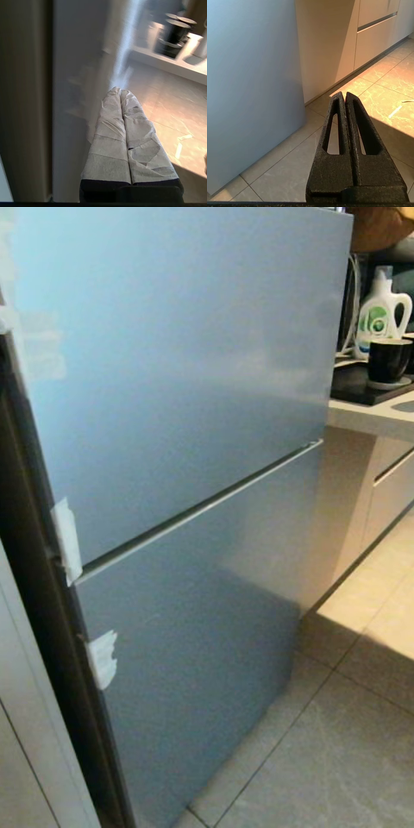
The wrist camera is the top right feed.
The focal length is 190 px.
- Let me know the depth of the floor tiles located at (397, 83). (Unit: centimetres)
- 148.8 cm
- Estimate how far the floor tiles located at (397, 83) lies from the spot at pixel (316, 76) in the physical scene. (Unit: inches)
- 29.4 in
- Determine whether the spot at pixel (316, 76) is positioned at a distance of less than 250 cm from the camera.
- yes
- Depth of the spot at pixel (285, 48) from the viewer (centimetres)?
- 81.1 cm
